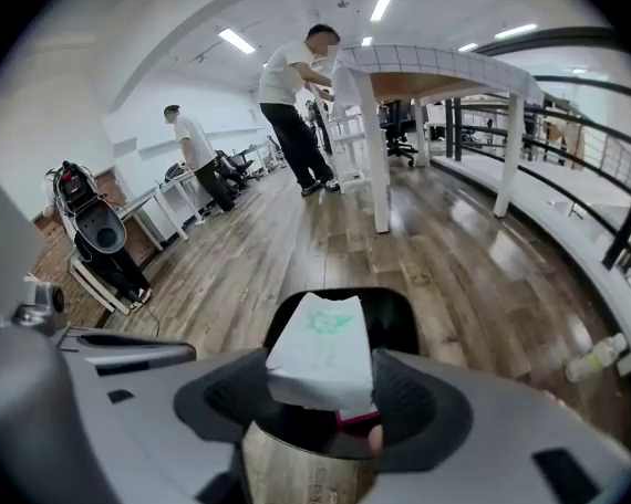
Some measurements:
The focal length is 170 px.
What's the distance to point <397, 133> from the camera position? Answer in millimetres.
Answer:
1548
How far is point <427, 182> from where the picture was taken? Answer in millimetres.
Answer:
1159
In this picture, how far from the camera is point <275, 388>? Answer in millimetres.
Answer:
82
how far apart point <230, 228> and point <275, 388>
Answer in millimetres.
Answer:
1715
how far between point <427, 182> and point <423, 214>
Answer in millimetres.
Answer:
571
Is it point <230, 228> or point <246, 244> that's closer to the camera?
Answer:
point <246, 244>
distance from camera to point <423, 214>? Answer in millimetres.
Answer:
829
